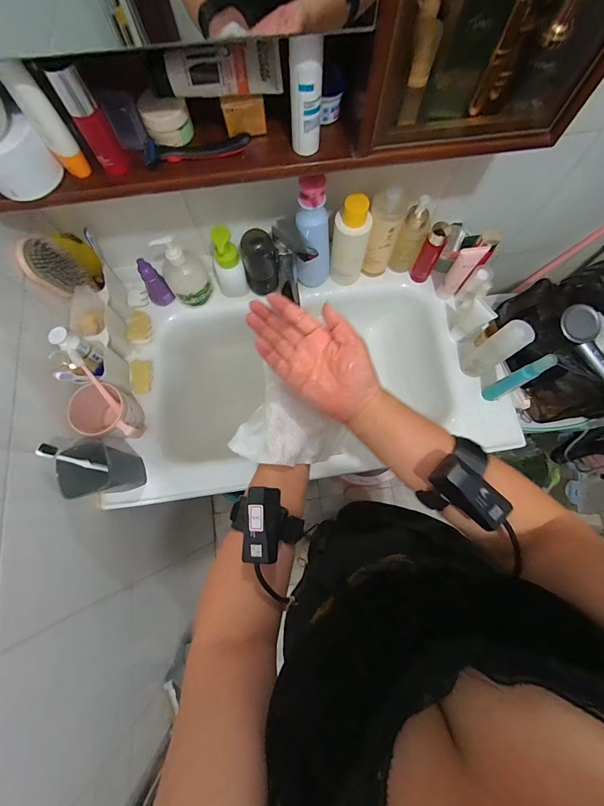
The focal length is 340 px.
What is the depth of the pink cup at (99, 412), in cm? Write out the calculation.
Opposite edges: (67, 412), (143, 412)
Real span: about 14.0 cm
Span in pixels = 143 - 67 = 76 px
Distance from the camera = focal length * real span / span in pixels = 340 * 14.0 / 76 = 62.6 cm
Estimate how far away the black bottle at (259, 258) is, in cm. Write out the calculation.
Opposite edges: (252, 228), (268, 294)
Real span: about 13.3 cm
Span in pixels = sqrt((268 - 252)^2 + (294 - 228)^2) = 68 px
Distance from the camera = focal length * real span / span in pixels = 340 * 13.3 / 68 = 66.5 cm
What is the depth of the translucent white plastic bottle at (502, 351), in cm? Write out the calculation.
Opposite edges: (463, 371), (530, 325)
Real span: about 14.8 cm
Span in pixels = sqrt((530 - 463)^2 + (371 - 325)^2) = 81 px
Distance from the camera = focal length * real span / span in pixels = 340 * 14.8 / 81 = 62.1 cm
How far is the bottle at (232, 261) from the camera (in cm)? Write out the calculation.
Opposite edges: (217, 225), (236, 298)
Real span: about 14.8 cm
Span in pixels = sqrt((236 - 217)^2 + (298 - 225)^2) = 75 px
Distance from the camera = focal length * real span / span in pixels = 340 * 14.8 / 75 = 67.1 cm
